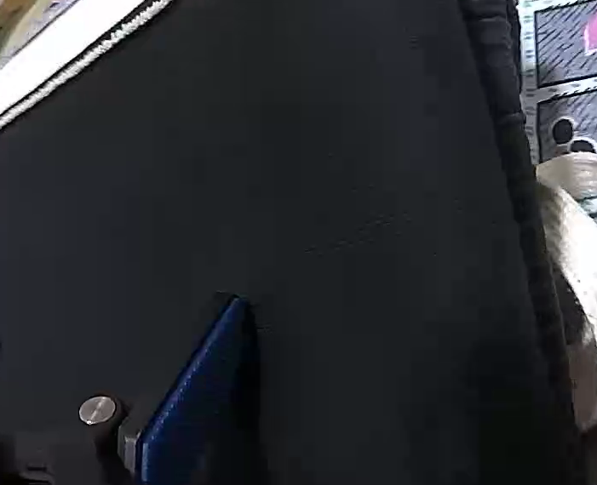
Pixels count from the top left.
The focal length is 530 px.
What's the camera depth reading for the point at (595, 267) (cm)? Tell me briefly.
Around 8.1 cm.

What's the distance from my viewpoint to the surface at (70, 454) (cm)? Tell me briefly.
About 7.4 cm from the camera.

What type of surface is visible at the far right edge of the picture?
A patterned, printed surface

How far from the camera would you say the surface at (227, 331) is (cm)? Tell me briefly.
Around 10.4 cm.

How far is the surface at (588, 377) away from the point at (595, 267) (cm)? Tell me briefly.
It's about 2.0 cm.

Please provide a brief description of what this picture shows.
A large piece of dark material fills most of the view, with a blue gripper part at the bottom, a white strip with a braided-looking edge at the upper left, and a pale item lying on a patterned surface at the right.

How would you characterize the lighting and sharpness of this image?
Dim and somewhat blurry

